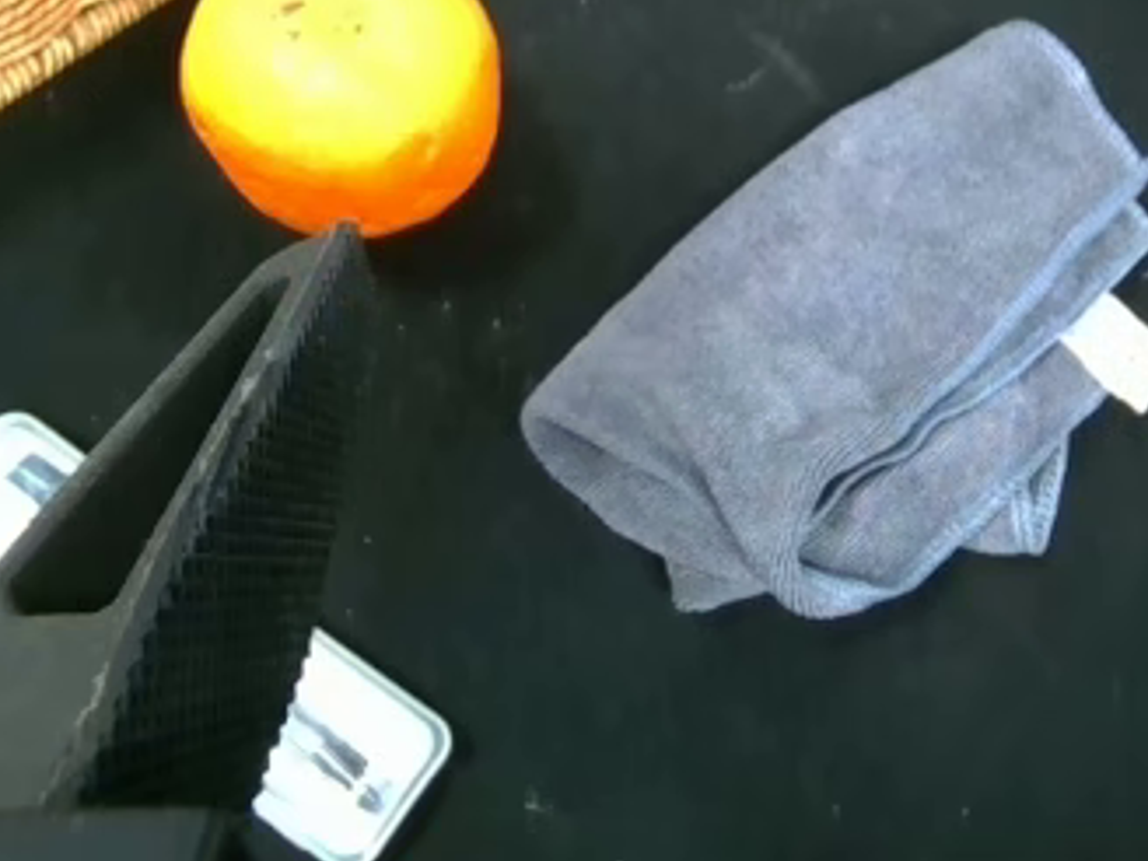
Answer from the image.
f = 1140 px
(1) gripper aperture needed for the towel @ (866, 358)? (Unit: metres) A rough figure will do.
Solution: The towel @ (866, 358): about 0.12 metres.
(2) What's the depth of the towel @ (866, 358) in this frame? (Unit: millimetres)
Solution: Roughly 288 millimetres.
